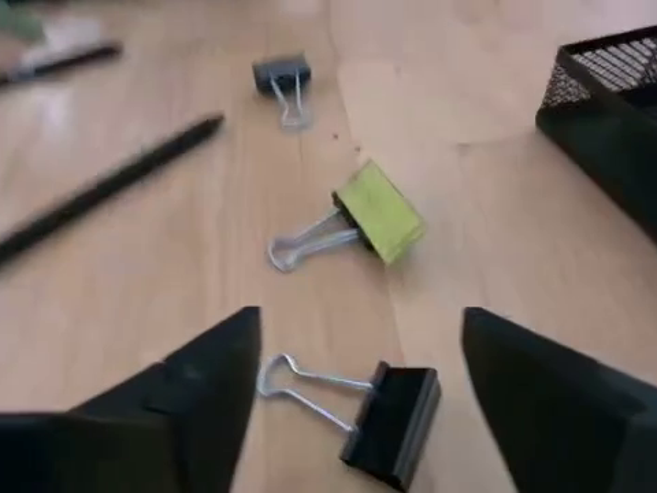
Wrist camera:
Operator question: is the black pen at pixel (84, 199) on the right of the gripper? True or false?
False
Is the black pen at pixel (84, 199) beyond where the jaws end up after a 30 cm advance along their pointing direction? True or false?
False
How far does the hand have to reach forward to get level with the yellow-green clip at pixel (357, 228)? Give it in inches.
3.1 in
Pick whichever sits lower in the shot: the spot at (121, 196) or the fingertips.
The fingertips
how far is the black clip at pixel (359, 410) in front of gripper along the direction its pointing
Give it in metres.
0.016 m
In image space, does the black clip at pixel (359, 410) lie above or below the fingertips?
Below
